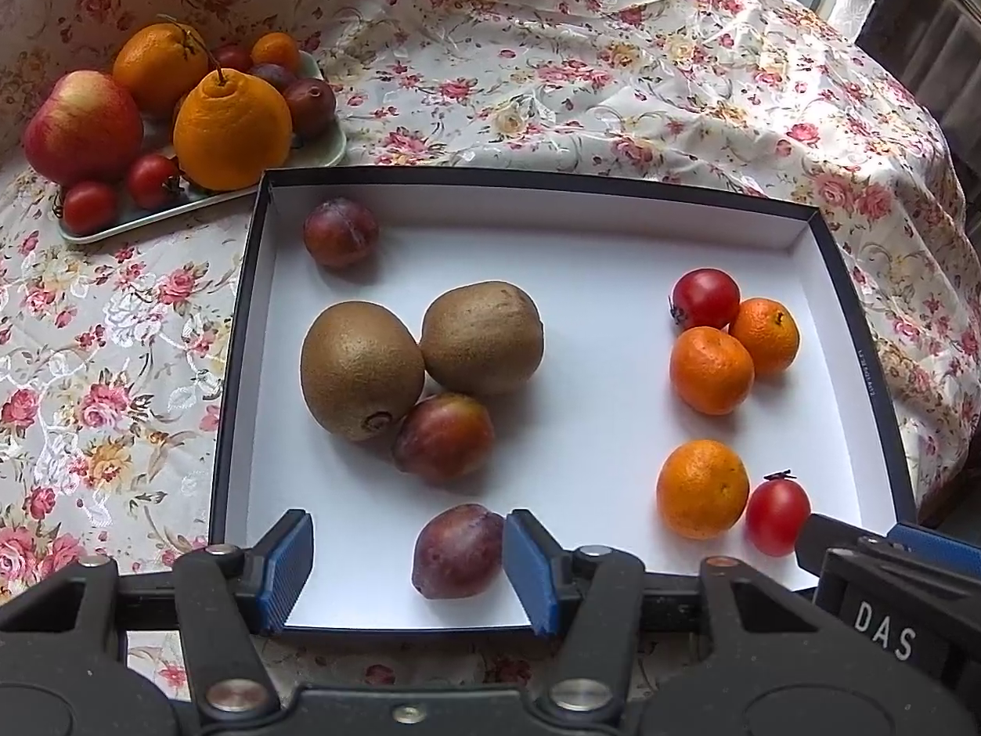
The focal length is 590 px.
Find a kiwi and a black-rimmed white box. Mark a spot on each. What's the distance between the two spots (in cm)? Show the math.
Kiwi: pixel (360, 358), depth ≈ 22.6 cm
Black-rimmed white box: pixel (595, 249), depth ≈ 30.8 cm
Offset across the image ≈ 13.8 cm
Depth offset = 30.8 − 22.6 = 8.2 cm
Distance = √(offset across the image² + depth offset²) = √(13.8² + 8.2²) = 16.1 cm
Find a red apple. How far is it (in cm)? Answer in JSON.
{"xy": [86, 132], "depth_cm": 27.4}
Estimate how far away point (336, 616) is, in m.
0.227
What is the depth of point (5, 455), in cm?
24.9
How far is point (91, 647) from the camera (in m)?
0.064
